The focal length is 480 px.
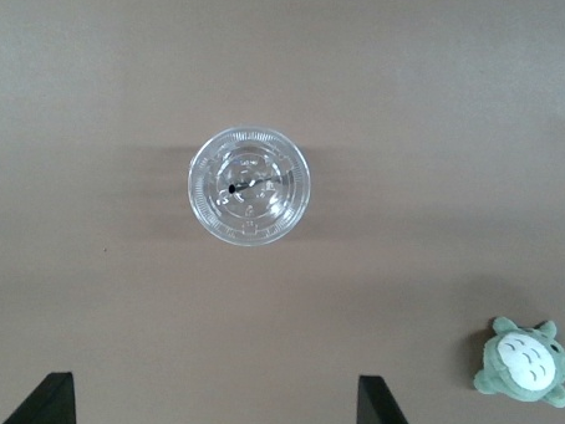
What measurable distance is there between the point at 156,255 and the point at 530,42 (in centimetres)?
46.9

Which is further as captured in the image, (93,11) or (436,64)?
(436,64)

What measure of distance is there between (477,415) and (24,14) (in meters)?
0.695

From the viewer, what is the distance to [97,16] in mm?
483

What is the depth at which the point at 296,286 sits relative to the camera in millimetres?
556

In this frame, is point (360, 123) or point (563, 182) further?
point (563, 182)

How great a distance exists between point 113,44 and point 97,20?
2.8cm

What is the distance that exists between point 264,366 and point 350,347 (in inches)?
4.10

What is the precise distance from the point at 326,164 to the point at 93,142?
0.831ft

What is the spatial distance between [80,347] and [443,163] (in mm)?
465

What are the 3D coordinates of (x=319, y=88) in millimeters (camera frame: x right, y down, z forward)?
(39, -132, 518)

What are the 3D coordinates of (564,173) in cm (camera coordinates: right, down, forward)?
(31.8, -4.4, 56.0)

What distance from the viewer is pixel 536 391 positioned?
53.3 centimetres

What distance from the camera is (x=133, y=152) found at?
512 mm

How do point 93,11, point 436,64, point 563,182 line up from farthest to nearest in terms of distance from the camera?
point 563,182, point 436,64, point 93,11

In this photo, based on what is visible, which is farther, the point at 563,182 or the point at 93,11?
the point at 563,182

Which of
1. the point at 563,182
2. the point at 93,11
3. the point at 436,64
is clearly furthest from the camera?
the point at 563,182

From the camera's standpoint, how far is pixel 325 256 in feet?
1.812

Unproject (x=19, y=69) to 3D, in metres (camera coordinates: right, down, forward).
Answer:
(-0.275, -0.150, 0.485)

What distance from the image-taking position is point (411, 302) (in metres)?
0.572

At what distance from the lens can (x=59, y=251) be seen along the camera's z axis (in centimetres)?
52.3

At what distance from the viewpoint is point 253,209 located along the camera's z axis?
0.392 meters

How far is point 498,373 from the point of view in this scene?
1.809 feet
